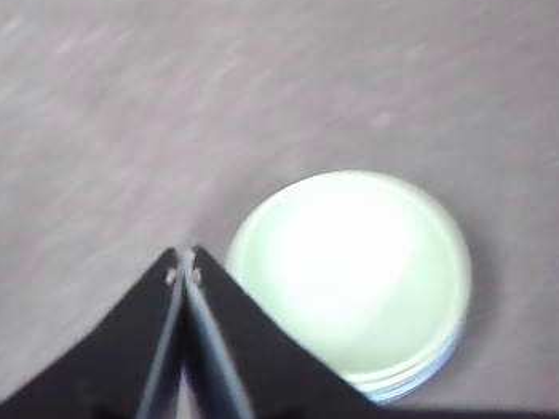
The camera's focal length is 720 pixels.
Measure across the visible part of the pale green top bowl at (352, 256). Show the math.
True size: about 13.6 cm
Opposite edges: (273, 195), (454, 342)
Size in pixels = sqrt((454 - 273)^2 + (342 - 195)^2) = 233 px
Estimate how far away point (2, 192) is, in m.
0.624
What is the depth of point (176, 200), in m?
0.585
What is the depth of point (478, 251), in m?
0.509
